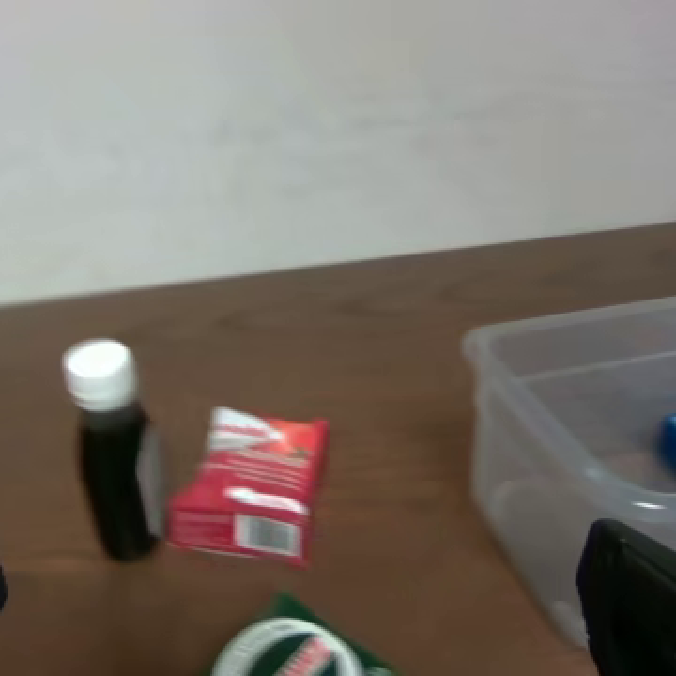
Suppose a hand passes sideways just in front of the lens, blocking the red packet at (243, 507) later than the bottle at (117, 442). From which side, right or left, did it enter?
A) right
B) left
B
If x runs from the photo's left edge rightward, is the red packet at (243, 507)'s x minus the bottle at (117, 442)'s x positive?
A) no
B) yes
B
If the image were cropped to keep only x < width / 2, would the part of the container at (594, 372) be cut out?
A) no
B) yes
B
